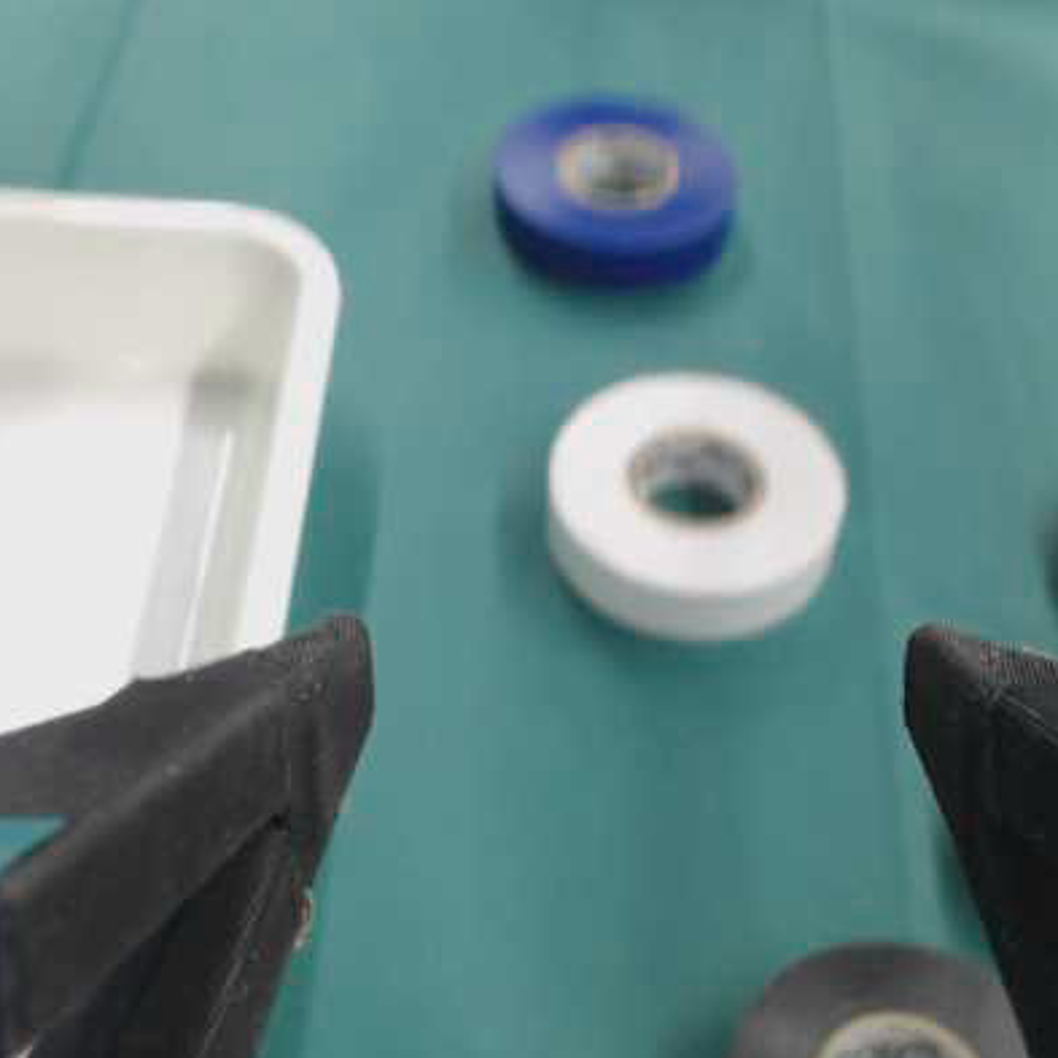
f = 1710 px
From the image, the width of the white roll is estimated at 7.4 cm.
The camera's distance to the white roll comes out to 45.6 cm.
